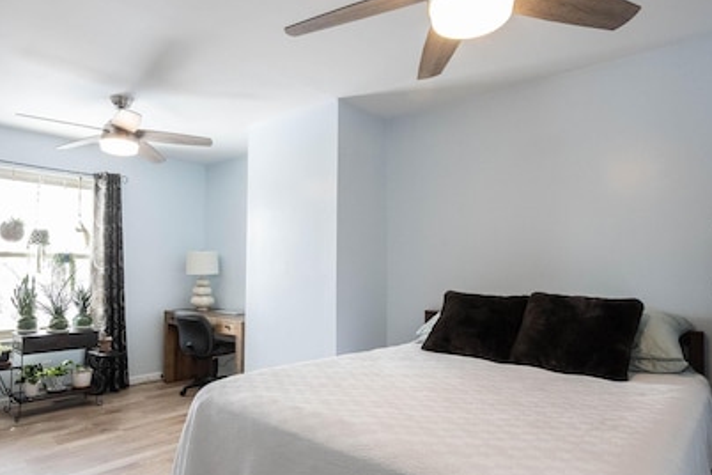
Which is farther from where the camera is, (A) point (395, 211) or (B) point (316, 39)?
(A) point (395, 211)

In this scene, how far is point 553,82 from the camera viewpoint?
10.5 ft

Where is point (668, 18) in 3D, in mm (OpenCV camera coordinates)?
(1496, -1064, 2542)

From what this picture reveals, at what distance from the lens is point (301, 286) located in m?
3.61

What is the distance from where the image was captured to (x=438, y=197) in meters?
3.62

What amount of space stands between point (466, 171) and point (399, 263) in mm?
868

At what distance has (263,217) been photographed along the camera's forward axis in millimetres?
3937

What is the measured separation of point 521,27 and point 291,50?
1216mm

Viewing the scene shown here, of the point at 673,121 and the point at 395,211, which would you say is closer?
the point at 673,121

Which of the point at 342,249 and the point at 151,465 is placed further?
the point at 342,249

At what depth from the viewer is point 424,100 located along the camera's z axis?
138 inches

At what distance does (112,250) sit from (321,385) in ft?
11.0

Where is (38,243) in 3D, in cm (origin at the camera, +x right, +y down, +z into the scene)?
(-294, 6, 389)

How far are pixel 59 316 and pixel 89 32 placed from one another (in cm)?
264

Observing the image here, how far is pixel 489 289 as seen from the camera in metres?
3.33

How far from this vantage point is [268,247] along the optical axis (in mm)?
3881

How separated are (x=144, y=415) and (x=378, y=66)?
3210 millimetres

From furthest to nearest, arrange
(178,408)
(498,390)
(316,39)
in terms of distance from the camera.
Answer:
(178,408), (316,39), (498,390)

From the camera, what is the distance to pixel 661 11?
2.47 metres

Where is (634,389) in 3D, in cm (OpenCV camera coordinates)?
(116, 65, 211)

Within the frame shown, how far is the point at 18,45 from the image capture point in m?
2.40

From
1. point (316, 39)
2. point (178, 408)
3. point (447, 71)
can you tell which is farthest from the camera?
point (178, 408)

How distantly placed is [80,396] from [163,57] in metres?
3.17
